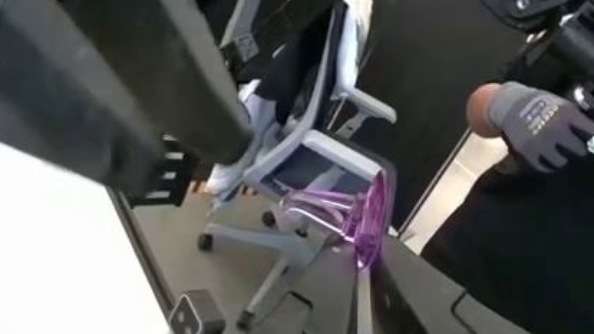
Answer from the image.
Out of the point at (432, 287) and the point at (571, 48), the one further from the camera is the point at (571, 48).
Out of the point at (507, 238) and the point at (43, 320), closest to the camera is the point at (43, 320).
The point at (274, 324) is at a depth of 6.5 cm.
